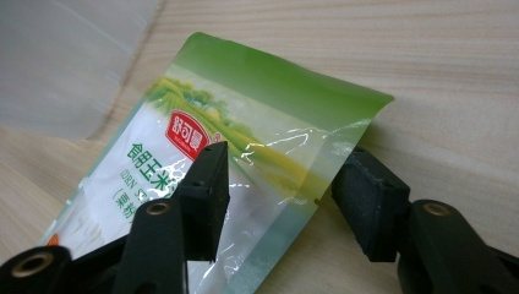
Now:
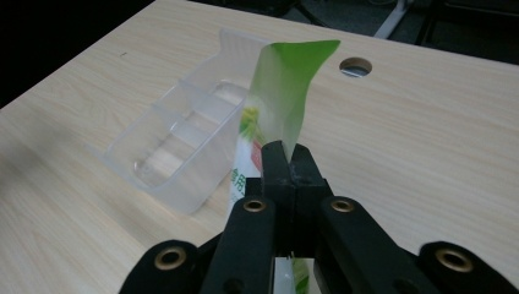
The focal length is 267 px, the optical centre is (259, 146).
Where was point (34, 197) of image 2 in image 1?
out of view
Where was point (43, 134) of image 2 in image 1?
out of view
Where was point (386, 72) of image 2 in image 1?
out of view
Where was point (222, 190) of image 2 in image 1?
[128, 90]
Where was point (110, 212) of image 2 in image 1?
[22, 168]
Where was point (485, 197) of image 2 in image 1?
out of view
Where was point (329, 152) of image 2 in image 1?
out of view
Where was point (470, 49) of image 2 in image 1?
out of view
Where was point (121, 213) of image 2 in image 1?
[32, 166]
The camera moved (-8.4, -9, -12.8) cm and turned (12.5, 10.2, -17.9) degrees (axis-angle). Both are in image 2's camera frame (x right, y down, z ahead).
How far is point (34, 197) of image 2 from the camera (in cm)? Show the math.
Match in image 1: out of view, so can't triangulate
Depth by eye ≈ 37.2 cm
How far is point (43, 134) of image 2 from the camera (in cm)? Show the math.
Match in image 1: out of view, so can't triangulate
Depth by eye ≈ 44.6 cm
